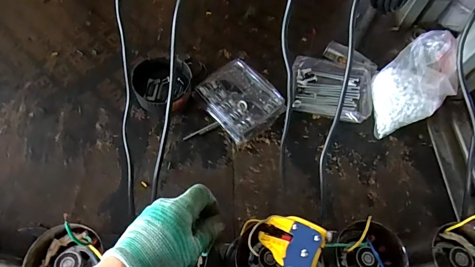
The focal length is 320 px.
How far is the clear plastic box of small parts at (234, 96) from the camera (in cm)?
70.0
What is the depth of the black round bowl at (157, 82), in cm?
69.3
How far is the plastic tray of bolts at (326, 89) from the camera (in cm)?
72.0
